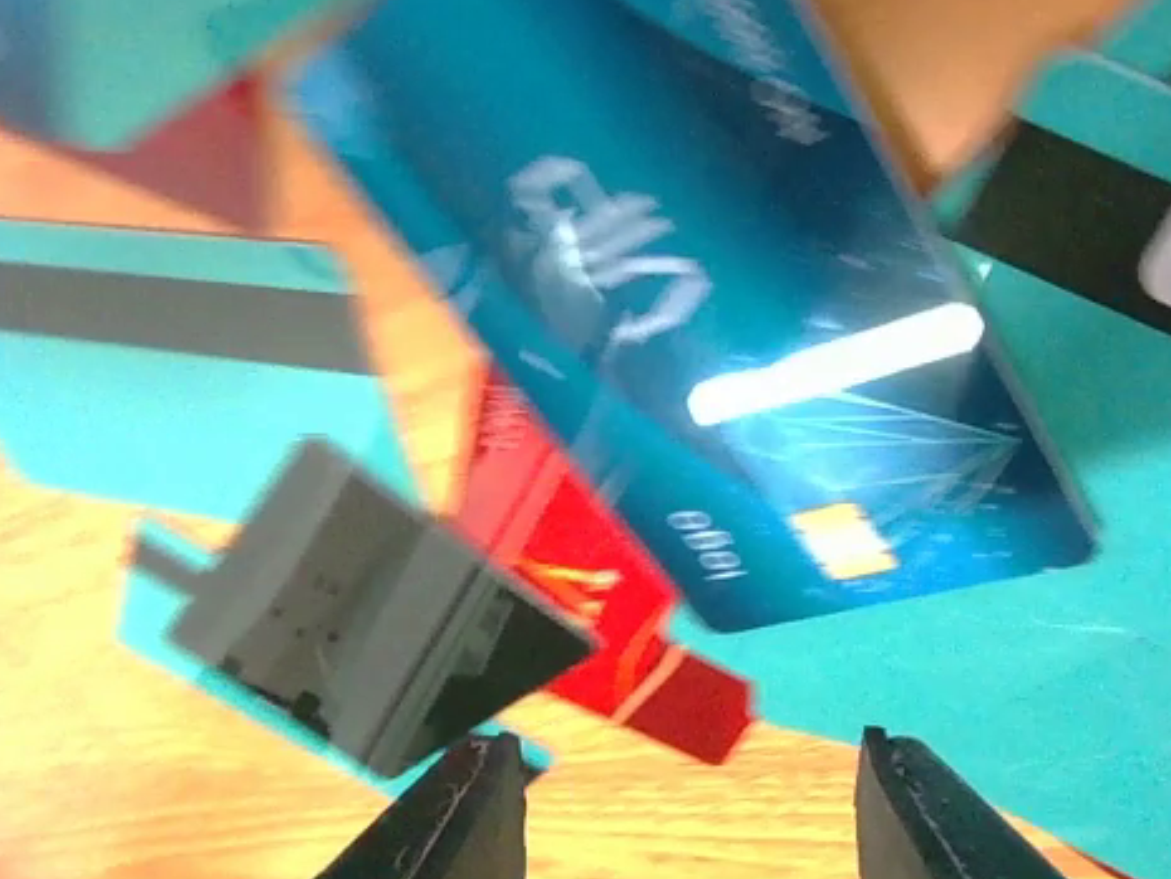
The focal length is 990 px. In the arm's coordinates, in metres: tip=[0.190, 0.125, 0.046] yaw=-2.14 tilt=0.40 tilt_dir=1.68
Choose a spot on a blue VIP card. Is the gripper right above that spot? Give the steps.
Blue VIP card: pixel (593, 109)
Where the gripper would land: (779, 542)
Error right in the picture ≈ -0.022 m
Error up in the picture ≈ 0.050 m
Picture right, in the arm's axes = (cos(yaw), sin(yaw)) = (cos(-2.14), sin(-2.14)) = (-0.539, -0.842)
Picture up, in the arm's axes = (-sin(yaw), cos(yaw)) = (0.842, -0.539)
Move = error right × picture right + error up × picture up = -0.022 × (-0.539, -0.842) + 0.050 × (0.842, -0.539) = (0.054, -0.008) m
Goal = tip + move = (0.190, 0.125) + (0.054, -0.008) = (0.244, 0.117) m
Length of the move = √(0.054² + (-0.008)²) = 0.055 m
Lined up (within 0.02 m)? 0.055 ≥ 0.02, so no
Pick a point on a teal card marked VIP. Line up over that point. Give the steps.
Teal card marked VIP: pixel (149, 368)
Where the gripper would land: (779, 542)
Error right in the picture ≈ -0.093 m
Error up in the picture ≈ 0.003 m
Picture right, in the arm's axes = (cos(yaw), sin(yaw)) = (cos(-2.14), sin(-2.14)) = (-0.539, -0.842)
Picture up, in the arm's axes = (-sin(yaw), cos(yaw)) = (0.842, -0.539)
Move = error right × picture right + error up × picture up = -0.093 × (-0.539, -0.842) + 0.003 × (0.842, -0.539) = (0.053, 0.077) m
Goal = tip + move = (0.190, 0.125) + (0.053, 0.077) = (0.243, 0.202) m
Length of the move = √(0.053² + 0.077²) = 0.093 m
Lined up before moving (within 0.02 m)? 0.093 ≥ 0.02, so no
